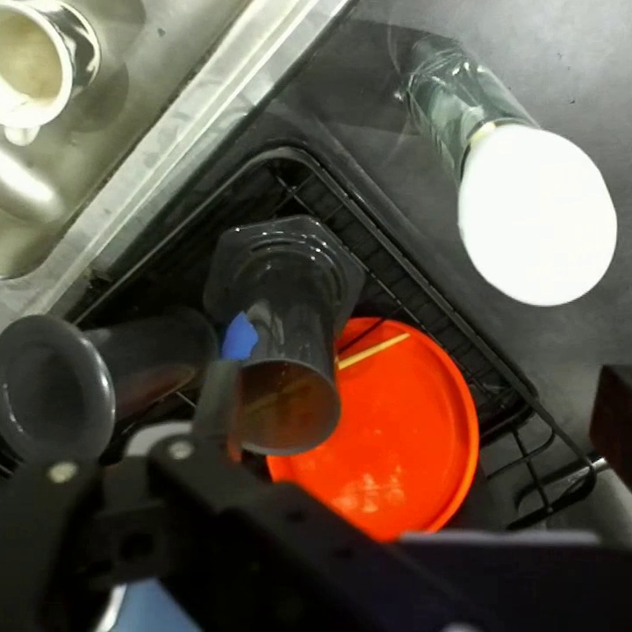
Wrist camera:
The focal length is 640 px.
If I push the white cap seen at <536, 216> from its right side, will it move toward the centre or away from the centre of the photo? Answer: toward the centre
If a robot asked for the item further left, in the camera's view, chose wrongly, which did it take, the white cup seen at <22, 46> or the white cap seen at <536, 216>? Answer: the white cap
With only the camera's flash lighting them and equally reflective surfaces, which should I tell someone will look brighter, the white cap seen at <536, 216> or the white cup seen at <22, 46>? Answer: the white cap
